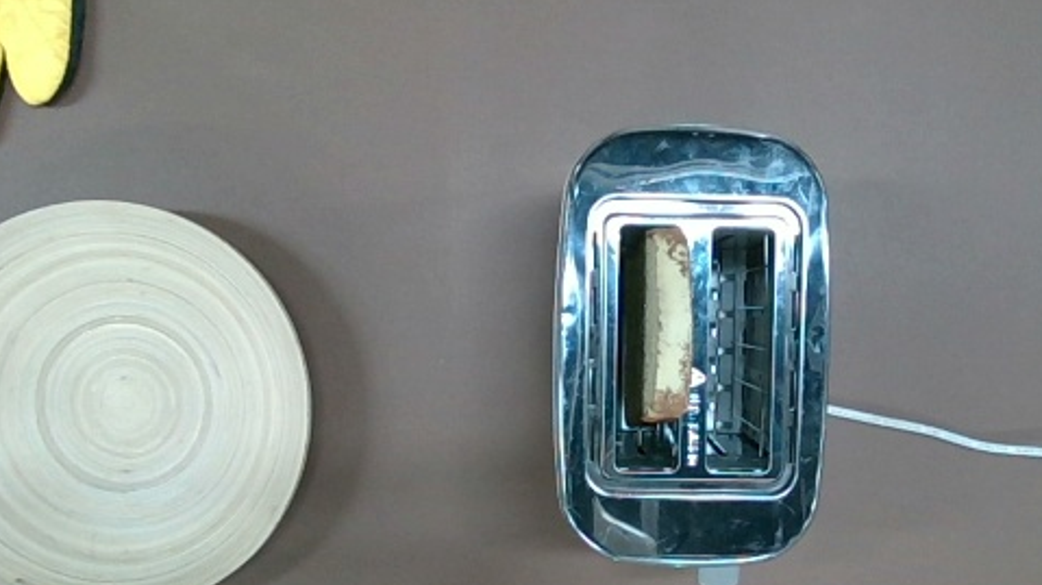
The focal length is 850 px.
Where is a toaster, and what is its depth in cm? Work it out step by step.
Location: (690, 346)
Endpoints: (690, 127), (690, 566)
Apparent size = 566 - 127 = 439 px
Physical size ≈ 24.8 cm
Distance = focal length · physical size / apparent size = 850 · 24.8 / 439 = 48.0 cm
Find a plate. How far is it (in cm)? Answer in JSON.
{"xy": [112, 403], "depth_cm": 63.0}
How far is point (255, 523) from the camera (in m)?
0.62
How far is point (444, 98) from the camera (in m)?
0.64
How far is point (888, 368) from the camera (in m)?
0.66
